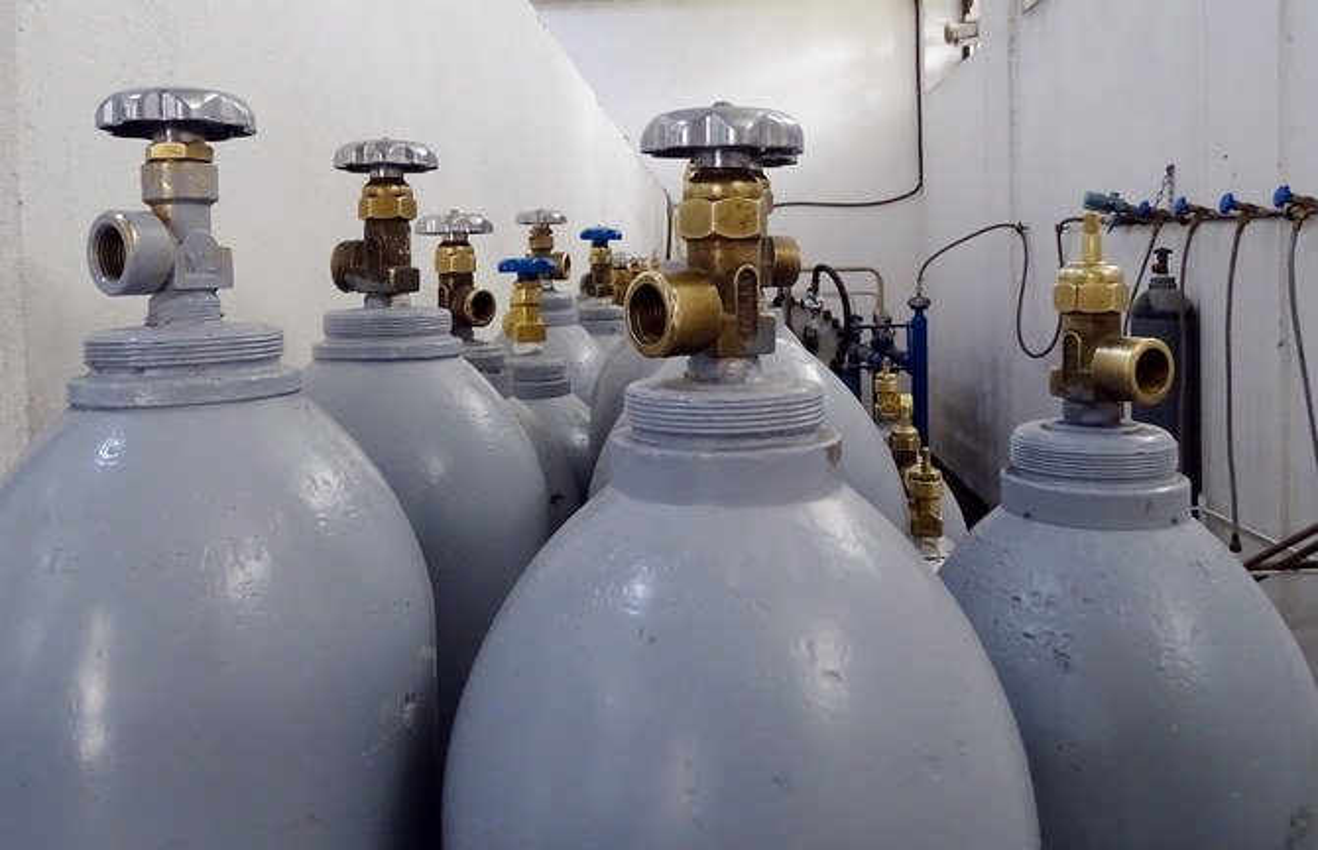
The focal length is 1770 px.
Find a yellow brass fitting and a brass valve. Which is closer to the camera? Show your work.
Yellow brass fitting: at (1102, 335), depth ≈ 91.7 cm
Brass valve: at (718, 235), depth ≈ 74.8 cm
Comparison: 74.8 < 91.7
Closer to the camera: brass valve
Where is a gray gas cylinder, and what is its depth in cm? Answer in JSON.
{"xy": [427, 424], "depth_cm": 90.0}
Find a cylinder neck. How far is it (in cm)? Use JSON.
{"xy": [724, 443], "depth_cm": 70.7}
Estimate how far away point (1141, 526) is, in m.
0.851
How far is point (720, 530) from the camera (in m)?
0.694
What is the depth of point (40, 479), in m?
0.719
